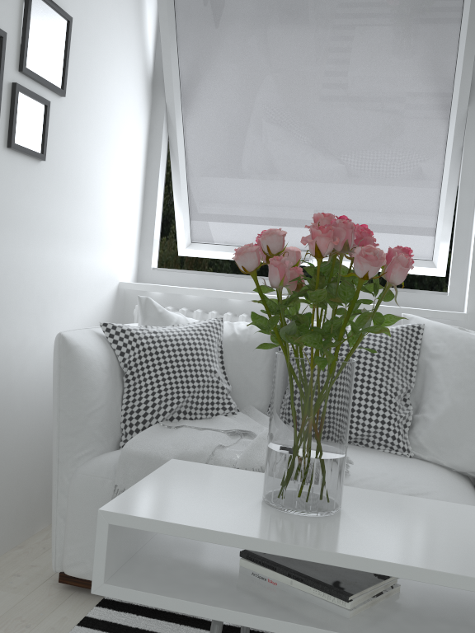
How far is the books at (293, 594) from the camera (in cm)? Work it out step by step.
Opposite edges: (238, 575), (398, 597)
True span ≈ 32.2 cm
Apparent span = √((398 - 238)² + (597 - 575)²) = 162 px
Focal length ≈ 730 px
Distance = focal length · true span / apparent span = 730 · 32.2 / 162 = 145.1 cm
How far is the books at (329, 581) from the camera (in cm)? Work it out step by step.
Opposite edges: (239, 559), (399, 589)
True span ≈ 32.5 cm
Apparent span = √((399 - 239)² + (589 - 559)²) = 163 px
Distance = focal length · true span / apparent span = 730 · 32.5 / 163 = 145.6 cm
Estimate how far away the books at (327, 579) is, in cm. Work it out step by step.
Opposite edges: (239, 554), (396, 583)
True span ≈ 32.0 cm
Apparent span = √((396 - 239)² + (583 - 554)²) = 160 px
Distance = focal length · true span / apparent span = 730 · 32.0 / 160 = 146.0 cm
